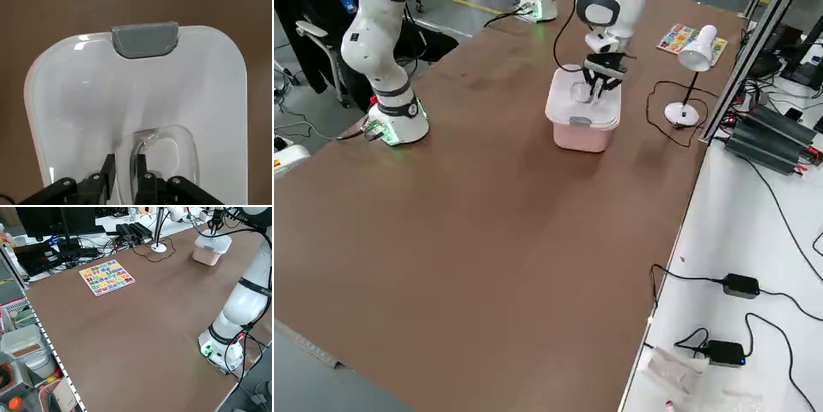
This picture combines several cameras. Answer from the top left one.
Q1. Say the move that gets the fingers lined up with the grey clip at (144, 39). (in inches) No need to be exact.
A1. 1 to the right / 4 up

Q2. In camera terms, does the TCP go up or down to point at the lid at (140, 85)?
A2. up

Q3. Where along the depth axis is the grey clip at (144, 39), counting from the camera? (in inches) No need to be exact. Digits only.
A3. 6

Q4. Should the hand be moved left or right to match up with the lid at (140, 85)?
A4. right

